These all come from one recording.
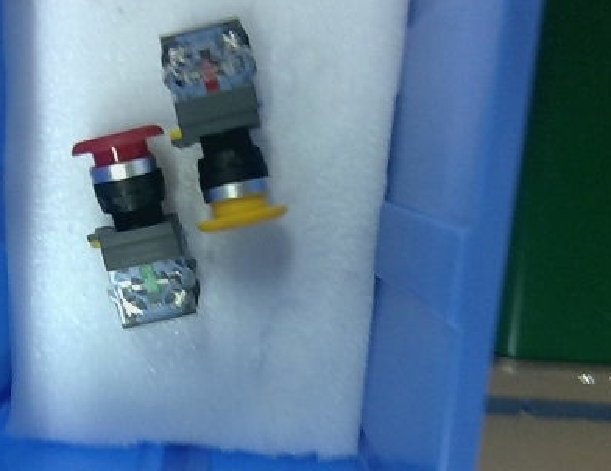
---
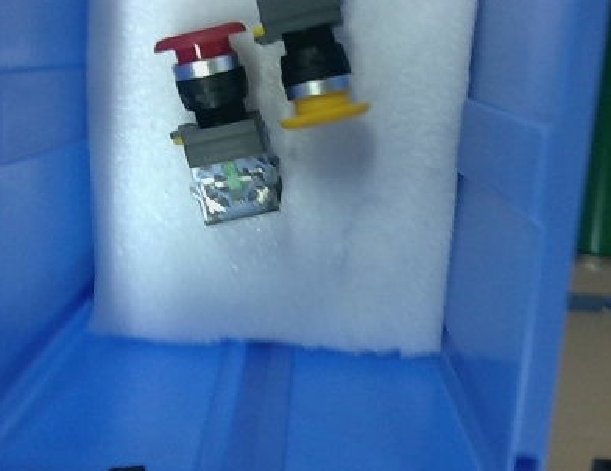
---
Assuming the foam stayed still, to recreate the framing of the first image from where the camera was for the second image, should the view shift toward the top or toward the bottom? toward the top
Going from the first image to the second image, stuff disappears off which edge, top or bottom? top
